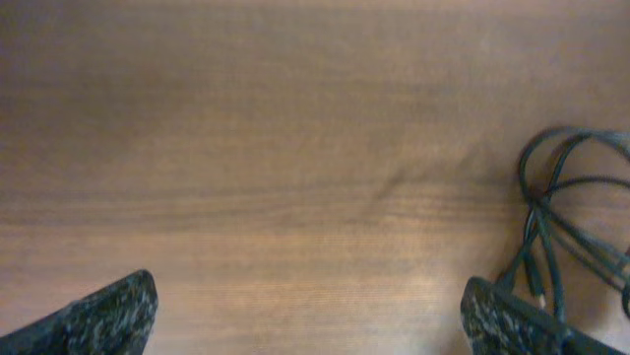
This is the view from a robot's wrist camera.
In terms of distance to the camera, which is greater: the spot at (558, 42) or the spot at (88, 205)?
The spot at (558, 42).
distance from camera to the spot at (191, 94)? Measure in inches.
14.2 in.
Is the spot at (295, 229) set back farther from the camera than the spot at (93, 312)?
Yep.
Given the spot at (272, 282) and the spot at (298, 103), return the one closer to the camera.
The spot at (272, 282).
